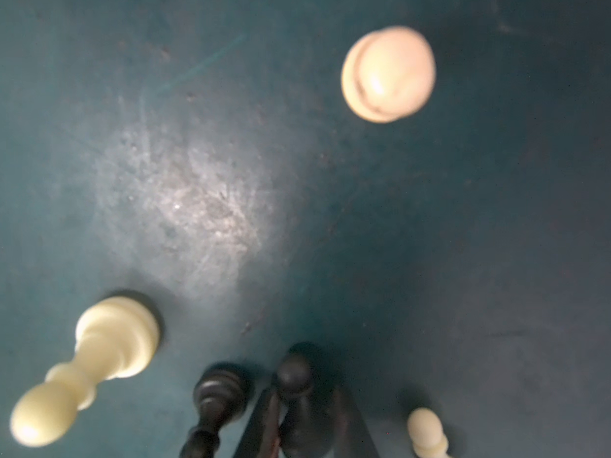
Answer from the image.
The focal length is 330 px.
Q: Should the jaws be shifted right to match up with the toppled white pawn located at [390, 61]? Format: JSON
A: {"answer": true}
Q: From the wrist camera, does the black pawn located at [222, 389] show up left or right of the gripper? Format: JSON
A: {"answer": "left"}
